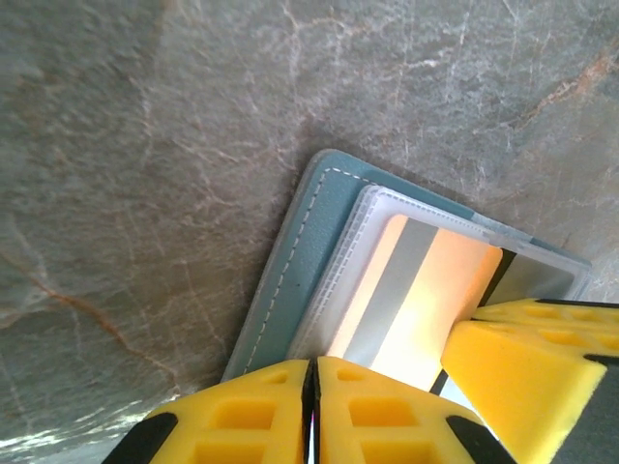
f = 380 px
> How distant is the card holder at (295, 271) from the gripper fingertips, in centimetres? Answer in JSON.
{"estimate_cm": 2.9}
